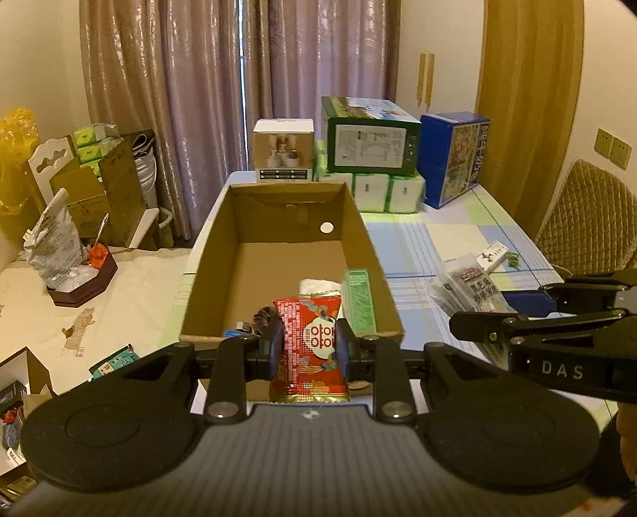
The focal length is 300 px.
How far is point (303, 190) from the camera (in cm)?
52.3
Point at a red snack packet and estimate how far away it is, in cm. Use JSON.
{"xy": [308, 376], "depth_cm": 14.2}
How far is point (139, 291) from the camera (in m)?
0.842
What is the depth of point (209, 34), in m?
1.179
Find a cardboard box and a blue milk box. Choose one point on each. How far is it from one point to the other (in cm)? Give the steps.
Cardboard box: at (282, 142), depth: about 62.0 cm
Blue milk box: at (452, 138), depth: about 60.0 cm
Gap across the image: about 39.2 cm
Depth gap = 62.0 - 60.0 = 2.0 cm
Distance = sqrt(gap across the image^2 + depth gap^2) = sqrt(39.2^2 + 2.0^2) = 39.3 cm
